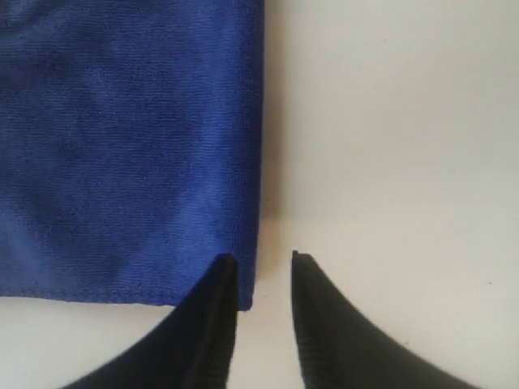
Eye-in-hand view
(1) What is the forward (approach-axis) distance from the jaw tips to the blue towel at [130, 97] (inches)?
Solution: I'd say 2.7 in.
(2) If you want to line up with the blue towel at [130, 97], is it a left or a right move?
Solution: Should be left.
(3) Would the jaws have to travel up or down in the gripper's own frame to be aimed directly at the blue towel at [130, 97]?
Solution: The gripper should go up.
